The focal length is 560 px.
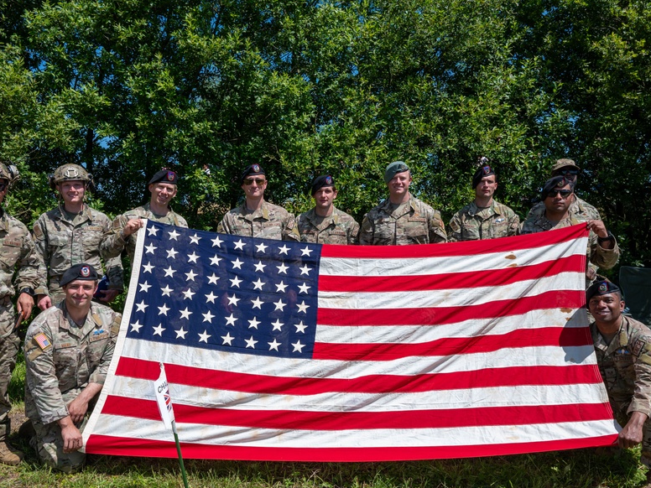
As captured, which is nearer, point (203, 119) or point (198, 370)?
point (198, 370)

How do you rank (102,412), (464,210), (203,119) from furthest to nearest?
1. (203,119)
2. (464,210)
3. (102,412)

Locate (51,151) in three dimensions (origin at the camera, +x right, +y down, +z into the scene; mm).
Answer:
(-3779, -1279, 7555)

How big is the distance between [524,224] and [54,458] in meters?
4.63

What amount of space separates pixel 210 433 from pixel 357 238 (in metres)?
2.66

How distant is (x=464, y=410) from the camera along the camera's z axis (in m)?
4.15

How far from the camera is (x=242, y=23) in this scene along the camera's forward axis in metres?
7.63

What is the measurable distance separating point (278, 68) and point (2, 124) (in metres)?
3.60

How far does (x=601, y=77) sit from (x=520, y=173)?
1.78 metres

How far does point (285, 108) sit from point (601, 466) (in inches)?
211

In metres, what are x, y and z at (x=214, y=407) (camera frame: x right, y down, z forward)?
(-0.83, 1.22, 4.09)

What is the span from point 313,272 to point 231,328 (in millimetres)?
809

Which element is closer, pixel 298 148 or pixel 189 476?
pixel 189 476

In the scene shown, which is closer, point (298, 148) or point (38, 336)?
point (38, 336)

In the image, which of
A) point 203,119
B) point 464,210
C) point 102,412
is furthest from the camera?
point 203,119

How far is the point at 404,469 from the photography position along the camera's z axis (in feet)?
13.8

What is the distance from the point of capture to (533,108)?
26.7 ft

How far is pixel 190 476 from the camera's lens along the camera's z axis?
402 centimetres

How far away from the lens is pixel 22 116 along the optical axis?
6.62 metres

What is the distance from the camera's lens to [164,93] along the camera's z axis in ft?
23.2

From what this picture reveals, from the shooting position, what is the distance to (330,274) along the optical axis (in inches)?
180

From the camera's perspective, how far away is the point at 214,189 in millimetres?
7035

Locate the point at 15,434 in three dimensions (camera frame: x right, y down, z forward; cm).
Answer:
(-271, 167, 472)
